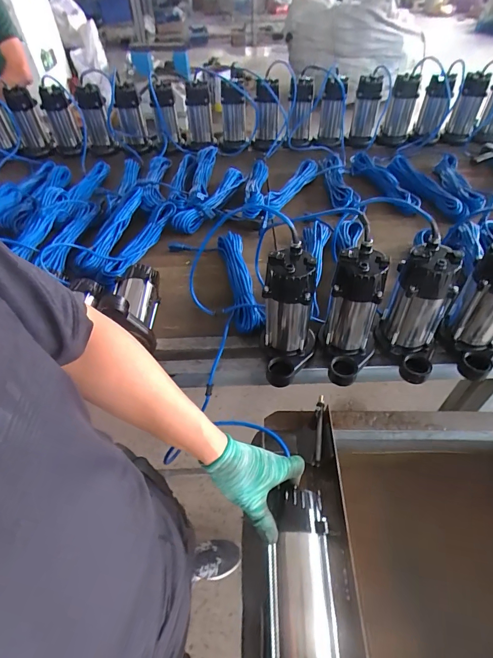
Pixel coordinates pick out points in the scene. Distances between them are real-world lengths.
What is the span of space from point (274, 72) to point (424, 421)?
1.51 m

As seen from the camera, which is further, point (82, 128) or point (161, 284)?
point (82, 128)

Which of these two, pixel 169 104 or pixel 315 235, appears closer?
pixel 315 235

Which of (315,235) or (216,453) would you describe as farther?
(315,235)

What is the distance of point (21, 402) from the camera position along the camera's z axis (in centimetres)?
22.9

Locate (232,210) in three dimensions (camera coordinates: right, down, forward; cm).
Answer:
(-4.3, -36.8, 114.5)

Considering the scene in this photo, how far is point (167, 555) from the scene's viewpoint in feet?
1.32

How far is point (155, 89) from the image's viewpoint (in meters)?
1.42

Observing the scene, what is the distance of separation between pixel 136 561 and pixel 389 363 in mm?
617

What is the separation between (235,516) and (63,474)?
1226mm

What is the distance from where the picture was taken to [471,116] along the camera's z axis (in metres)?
1.45

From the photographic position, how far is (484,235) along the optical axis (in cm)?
104.5

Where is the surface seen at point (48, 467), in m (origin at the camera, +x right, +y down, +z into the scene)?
(-0.133, 0.093, 0.247)

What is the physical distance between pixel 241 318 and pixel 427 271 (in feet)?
1.30

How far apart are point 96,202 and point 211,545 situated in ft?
4.13

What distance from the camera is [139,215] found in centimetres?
127.4

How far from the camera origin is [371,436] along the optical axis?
2.287ft

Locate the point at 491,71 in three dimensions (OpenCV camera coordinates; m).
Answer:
(0.886, -0.929, 1.323)

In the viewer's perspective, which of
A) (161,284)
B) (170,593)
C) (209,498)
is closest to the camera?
(170,593)

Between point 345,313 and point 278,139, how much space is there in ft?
3.71

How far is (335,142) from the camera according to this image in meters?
1.53

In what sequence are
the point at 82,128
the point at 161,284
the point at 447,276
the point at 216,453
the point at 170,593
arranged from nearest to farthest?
the point at 170,593 < the point at 216,453 < the point at 447,276 < the point at 161,284 < the point at 82,128

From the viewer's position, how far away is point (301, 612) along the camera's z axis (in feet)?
1.44
